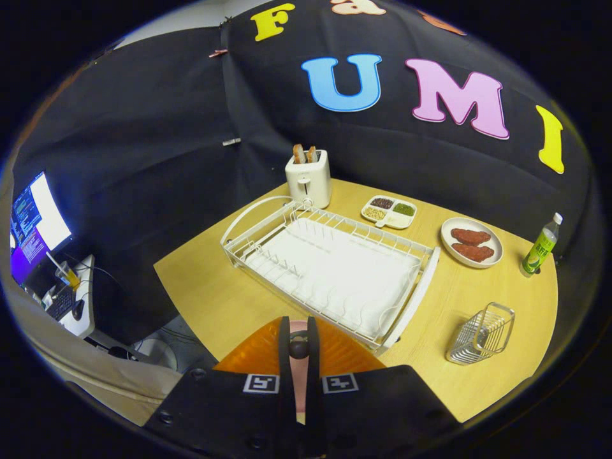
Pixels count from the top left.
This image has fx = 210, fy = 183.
Camera distance of the white toaster at (309, 178)?
[1] 577 mm
[2] 1970 mm
[3] 1066 mm
[4] 3640 mm
=> 1
Please report the distance between the lens and the divided snack dish at (389, 211).
[1] 391 mm
[2] 592 mm
=> 2
Depth-wise, the orange plate at (251, 354) or the wooden table at (201, 287): which comes first?
[1] the orange plate
[2] the wooden table
=> 1
Does the spot at (311, 234) appear closer to the camera than the spot at (327, 291) in this picture?
[1] No
[2] Yes
=> 1
Find the distance between the orange plate at (251, 354) and the white toaster at (309, 178).
[1] 222 mm
[2] 141 mm
[3] 349 mm
[4] 548 mm
=> 4
Let me know whether the spot at (397, 348) is farther from the camera than 500 mm.
[1] No
[2] Yes
=> 1
